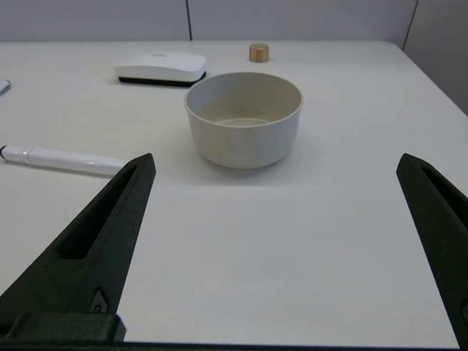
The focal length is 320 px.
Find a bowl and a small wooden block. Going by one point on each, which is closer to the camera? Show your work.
Bowl: at (243, 104), depth ≈ 33.8 cm
Small wooden block: at (259, 49), depth ≈ 48.1 cm
Comparison: 33.8 < 48.1
Closer: bowl
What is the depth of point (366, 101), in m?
0.379
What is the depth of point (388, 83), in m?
0.422
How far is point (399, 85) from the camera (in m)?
0.416
